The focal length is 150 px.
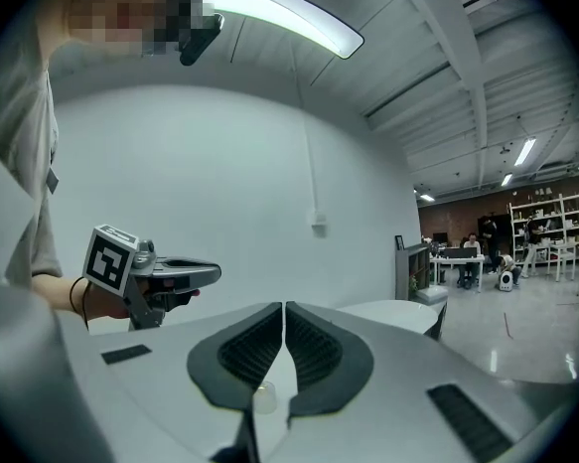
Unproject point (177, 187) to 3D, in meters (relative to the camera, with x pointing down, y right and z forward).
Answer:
(-0.200, -0.504, 0.562)

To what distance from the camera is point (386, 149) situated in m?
1.56

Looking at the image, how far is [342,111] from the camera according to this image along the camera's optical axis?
1207 mm

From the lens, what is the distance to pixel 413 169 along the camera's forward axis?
2.53 m

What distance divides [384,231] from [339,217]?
2.075 ft

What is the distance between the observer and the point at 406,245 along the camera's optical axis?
153.5cm

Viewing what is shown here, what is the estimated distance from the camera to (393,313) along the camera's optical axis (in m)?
0.72

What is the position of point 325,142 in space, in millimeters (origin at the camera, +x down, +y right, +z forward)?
(-667, 275, 1023)

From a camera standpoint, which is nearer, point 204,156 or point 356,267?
point 204,156

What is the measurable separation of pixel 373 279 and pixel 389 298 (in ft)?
1.36

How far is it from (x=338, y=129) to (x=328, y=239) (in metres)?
0.96

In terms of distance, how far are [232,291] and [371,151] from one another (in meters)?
1.73

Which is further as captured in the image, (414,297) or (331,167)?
(414,297)

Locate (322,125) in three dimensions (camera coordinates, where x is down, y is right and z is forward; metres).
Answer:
(-0.834, 0.267, 1.034)

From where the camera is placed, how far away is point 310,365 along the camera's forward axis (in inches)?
2.88

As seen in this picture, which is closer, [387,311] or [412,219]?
[387,311]

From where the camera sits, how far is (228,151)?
68.7 centimetres

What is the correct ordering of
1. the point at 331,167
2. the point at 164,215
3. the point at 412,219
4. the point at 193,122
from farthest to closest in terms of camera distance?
the point at 412,219
the point at 331,167
the point at 193,122
the point at 164,215

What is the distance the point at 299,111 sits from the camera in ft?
3.09

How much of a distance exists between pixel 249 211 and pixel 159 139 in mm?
598

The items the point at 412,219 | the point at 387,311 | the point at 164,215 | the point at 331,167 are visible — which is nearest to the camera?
the point at 164,215

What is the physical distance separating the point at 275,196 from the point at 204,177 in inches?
14.69

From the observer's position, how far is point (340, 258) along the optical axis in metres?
0.98
